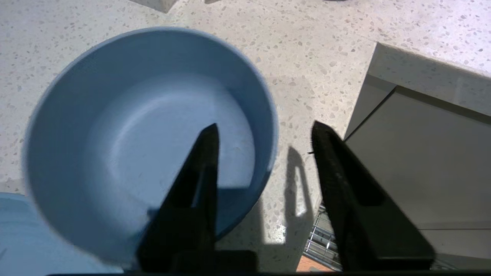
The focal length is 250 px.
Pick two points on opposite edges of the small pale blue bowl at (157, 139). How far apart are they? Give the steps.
Physical size: about 13.1 cm
Opposite edges: (25, 182), (273, 103)
Size in the image = sqrt((273 - 25)^2 + (182 - 103)^2) = 260 px
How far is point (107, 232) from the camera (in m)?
0.139
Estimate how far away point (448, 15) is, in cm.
22.0
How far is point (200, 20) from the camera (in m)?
0.224
